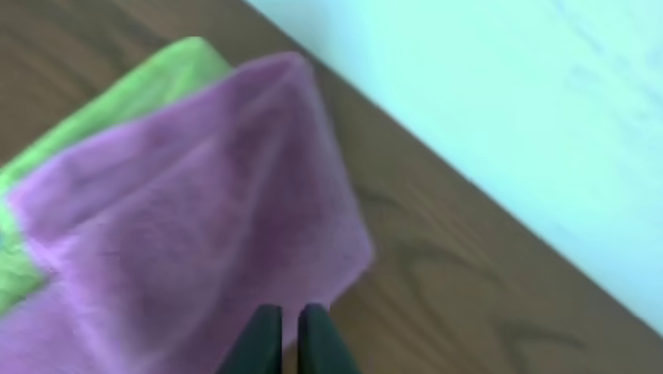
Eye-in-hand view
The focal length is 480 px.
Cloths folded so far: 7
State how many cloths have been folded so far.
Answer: 7 cloths
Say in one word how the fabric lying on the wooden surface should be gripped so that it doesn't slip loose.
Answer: Firmly
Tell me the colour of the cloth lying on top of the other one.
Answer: The cloth on top is purple.
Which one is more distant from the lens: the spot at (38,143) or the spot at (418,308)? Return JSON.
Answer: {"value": "spot at (418,308)"}
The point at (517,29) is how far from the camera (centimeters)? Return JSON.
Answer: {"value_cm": 33.7}
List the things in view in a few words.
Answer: Purple cloth, green cloth, wooden surface, pale surface, dark gripper tips
